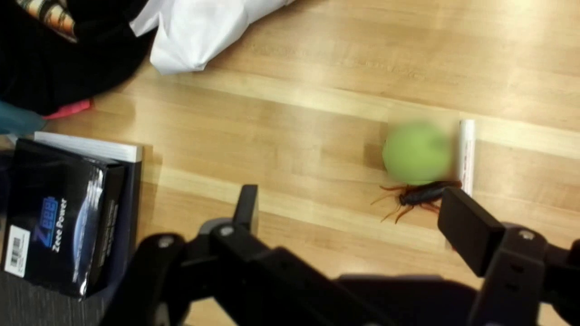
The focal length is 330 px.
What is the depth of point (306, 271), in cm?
8.7
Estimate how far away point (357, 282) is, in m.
0.09
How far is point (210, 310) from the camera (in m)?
0.43
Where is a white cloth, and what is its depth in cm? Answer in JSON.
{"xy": [202, 25], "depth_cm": 36.4}
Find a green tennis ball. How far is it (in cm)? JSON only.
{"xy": [418, 155], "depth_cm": 30.3}
